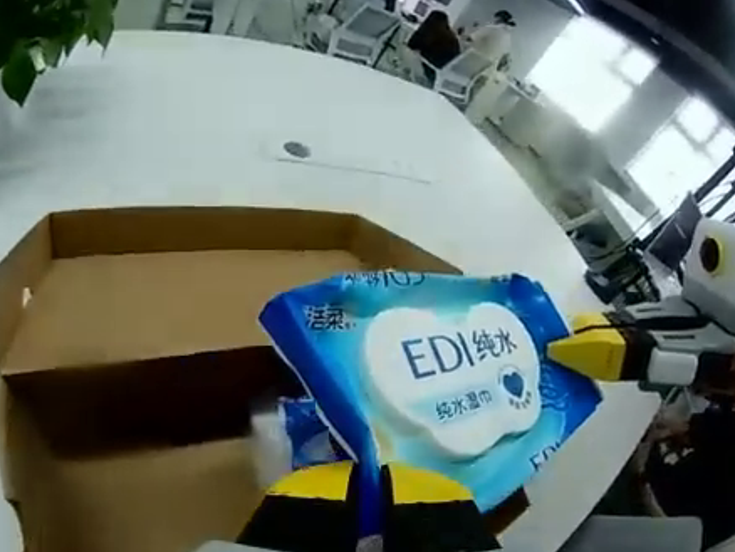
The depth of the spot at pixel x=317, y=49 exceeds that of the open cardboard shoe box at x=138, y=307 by 209.6 cm.
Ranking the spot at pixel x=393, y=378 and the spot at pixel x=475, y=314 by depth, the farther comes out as the spot at pixel x=475, y=314.
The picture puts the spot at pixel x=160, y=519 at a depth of 15.5 cm.
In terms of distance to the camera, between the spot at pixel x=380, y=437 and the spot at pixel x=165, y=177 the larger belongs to the spot at pixel x=165, y=177.
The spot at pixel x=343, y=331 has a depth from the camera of 12.7 cm.
